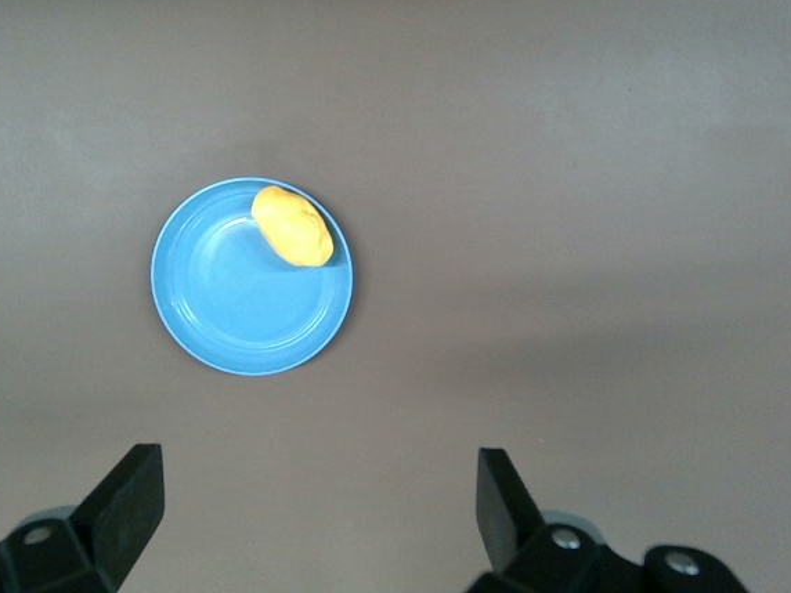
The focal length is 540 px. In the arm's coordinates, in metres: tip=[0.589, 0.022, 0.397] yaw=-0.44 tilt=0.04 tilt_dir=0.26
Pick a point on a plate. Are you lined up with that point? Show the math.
Plate: at (253, 315)
Where the gripper would land: (335, 287)
Offset right in the picture ≈ -0.084 m
Offset up in the picture ≈ -0.028 m
Picture right, in the arm's axes = (cos(yaw), sin(yaw)) = (cos(-0.44), sin(-0.44)) = (0.905, -0.426)
Picture up, in the arm's axes = (-sin(yaw), cos(yaw)) = (0.426, 0.905)
Move = offset right × picture right + offset up × picture up = -0.084 × (0.905, -0.426) + (-0.028) × (0.426, 0.905) = (-0.088, 0.010) m
Goal = tip + move = (0.589, 0.022) + (-0.088, 0.010) = (0.501, 0.032) m
Length of the move = √((-0.088)² + 0.010²) = 0.089 m
Lined up (within 0.02 m)? 0.089 ≥ 0.02, so no
